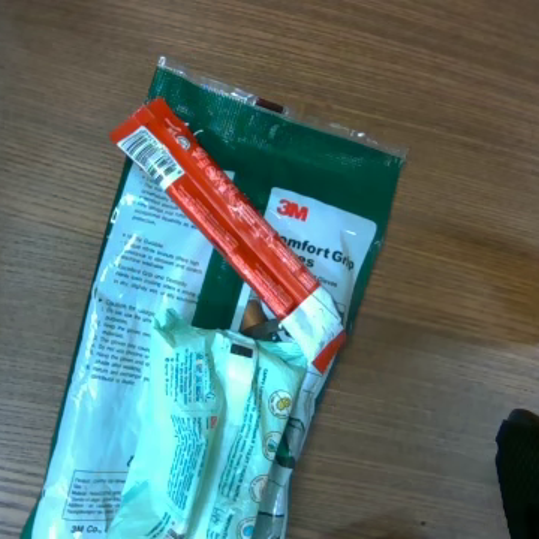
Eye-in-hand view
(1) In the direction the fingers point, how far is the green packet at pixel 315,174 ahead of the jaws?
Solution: 7.2 in
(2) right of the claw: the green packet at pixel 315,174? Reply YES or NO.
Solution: YES
